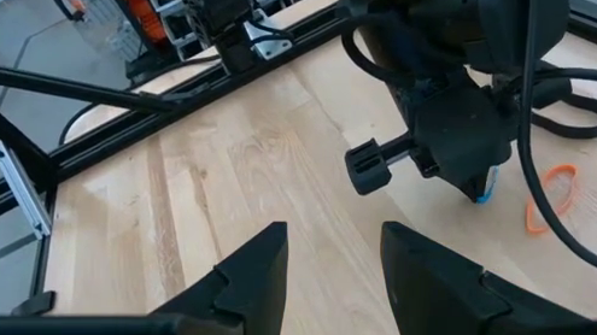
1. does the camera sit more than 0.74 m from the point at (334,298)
no
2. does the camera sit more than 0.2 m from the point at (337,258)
yes
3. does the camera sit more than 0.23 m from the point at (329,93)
yes
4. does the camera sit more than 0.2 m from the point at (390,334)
yes
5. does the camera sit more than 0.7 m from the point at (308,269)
no
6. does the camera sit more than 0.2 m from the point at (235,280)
no
